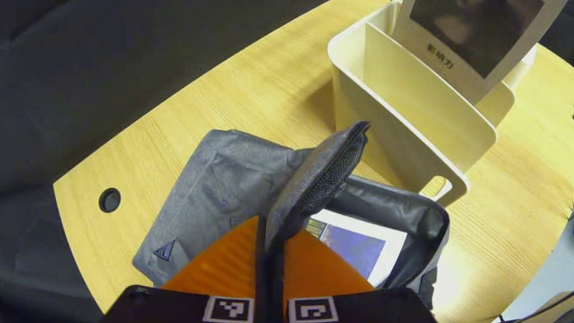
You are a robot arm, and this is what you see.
depth to the wooden table at [246, 84] ... 20.8 inches
distance between the portrait cover at [478, 15] and the wooden table at [246, 84] ... 17.3 inches
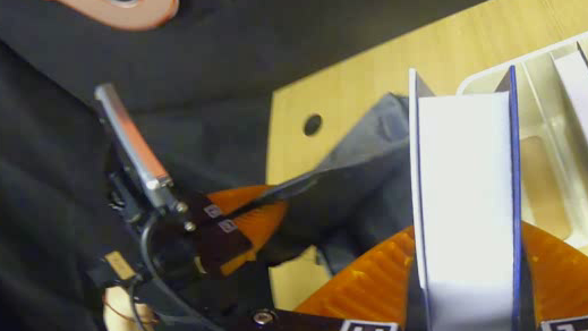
depth to the book at [467, 208] ... 4.6 inches
distance between the book at [467, 208] and the point at [351, 239] ... 18.8 inches
